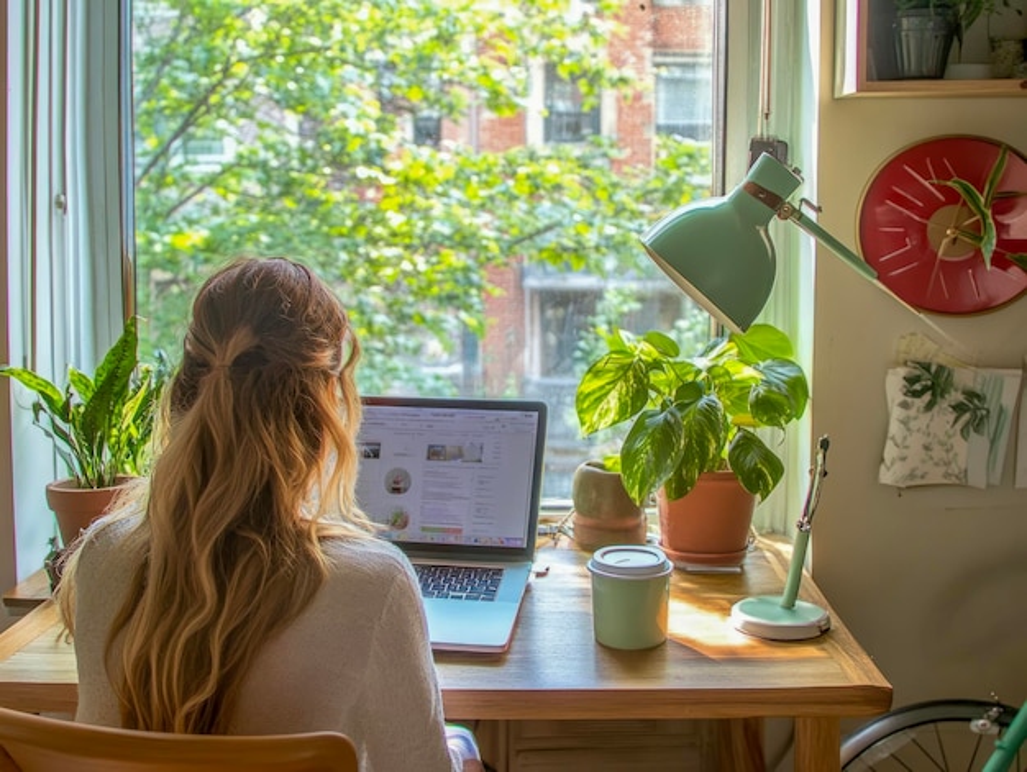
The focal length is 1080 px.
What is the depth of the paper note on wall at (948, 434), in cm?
164.1
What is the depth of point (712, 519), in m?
1.63
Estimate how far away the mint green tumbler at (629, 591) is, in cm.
132.9
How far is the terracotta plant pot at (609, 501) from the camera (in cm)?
171.5
